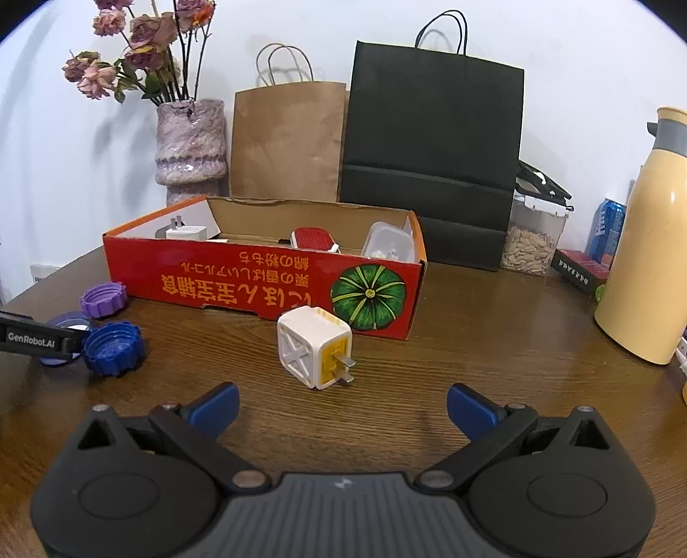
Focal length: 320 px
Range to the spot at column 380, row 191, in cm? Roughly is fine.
Looks like 43 cm.
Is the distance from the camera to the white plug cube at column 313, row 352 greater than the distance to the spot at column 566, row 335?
No
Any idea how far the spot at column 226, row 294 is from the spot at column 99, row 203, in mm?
~690 mm
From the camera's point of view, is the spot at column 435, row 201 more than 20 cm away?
Yes
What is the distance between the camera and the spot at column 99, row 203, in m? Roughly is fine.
Roughly 0.61 m.
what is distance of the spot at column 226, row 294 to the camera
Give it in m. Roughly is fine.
0.27 m, roughly.
